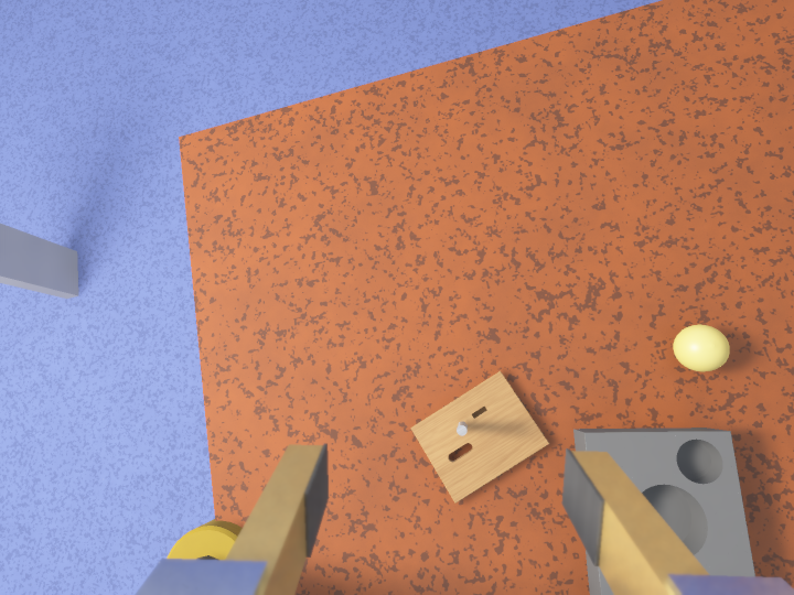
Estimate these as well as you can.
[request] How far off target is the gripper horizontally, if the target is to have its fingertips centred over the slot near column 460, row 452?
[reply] Around 3 cm.
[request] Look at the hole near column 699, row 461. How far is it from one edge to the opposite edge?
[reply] Around 3 cm.
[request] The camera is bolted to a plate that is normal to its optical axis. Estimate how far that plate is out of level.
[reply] Around 15 deg.
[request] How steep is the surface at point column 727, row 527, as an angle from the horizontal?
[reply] Around 0 deg.
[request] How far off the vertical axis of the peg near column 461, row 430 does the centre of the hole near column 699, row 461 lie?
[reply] Around 18 cm.
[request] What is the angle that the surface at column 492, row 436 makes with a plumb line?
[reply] Around 90 deg.
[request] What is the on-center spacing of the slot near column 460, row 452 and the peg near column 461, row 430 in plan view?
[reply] Around 2 cm.
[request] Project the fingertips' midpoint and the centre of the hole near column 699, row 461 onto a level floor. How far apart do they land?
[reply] Around 19 cm.
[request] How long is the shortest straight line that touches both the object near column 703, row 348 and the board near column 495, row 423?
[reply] Around 13 cm.
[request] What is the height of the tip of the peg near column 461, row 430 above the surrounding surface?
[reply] Around 6 cm.
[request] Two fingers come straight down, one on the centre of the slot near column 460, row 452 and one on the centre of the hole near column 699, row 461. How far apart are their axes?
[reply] Around 18 cm.
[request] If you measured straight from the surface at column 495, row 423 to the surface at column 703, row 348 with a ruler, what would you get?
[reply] Around 18 cm.
